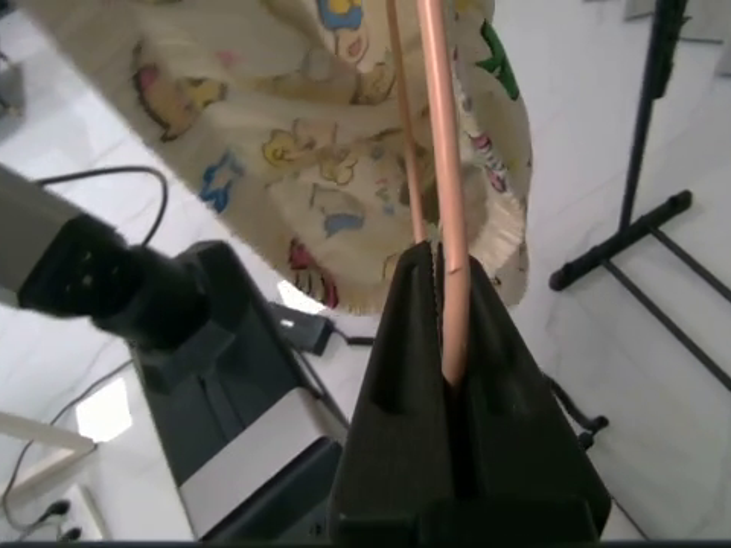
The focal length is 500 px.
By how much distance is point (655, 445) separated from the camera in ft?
3.070

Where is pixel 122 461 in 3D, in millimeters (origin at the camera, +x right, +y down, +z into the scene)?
(-625, 484, 1279)

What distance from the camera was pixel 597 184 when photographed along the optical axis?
1.254 meters

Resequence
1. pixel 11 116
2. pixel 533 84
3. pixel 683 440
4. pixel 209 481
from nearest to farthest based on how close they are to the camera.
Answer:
pixel 209 481
pixel 683 440
pixel 533 84
pixel 11 116

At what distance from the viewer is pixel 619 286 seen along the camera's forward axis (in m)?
1.105

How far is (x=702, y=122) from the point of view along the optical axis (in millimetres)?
1238

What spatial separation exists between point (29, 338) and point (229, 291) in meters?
1.504

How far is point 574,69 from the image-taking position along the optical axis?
1464 mm

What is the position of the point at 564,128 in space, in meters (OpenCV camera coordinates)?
(0.573, -0.421, 1.374)

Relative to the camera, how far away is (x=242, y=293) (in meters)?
0.489

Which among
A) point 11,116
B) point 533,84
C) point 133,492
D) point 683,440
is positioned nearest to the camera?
point 683,440

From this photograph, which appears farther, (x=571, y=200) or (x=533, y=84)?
(x=533, y=84)

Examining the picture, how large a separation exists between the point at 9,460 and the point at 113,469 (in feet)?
1.243

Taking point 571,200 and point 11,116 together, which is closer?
point 571,200

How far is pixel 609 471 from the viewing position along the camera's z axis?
0.942 meters

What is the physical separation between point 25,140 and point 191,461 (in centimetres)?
245.5

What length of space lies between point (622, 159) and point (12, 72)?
3056 mm

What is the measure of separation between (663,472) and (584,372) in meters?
0.241

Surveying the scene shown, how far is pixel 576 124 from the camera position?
1.369 m

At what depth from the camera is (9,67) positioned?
8.981 ft

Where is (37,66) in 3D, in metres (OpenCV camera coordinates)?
(-1.731, -1.099, 2.636)

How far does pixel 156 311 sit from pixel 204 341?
5.3 cm

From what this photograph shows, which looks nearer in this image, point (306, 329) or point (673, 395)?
point (673, 395)
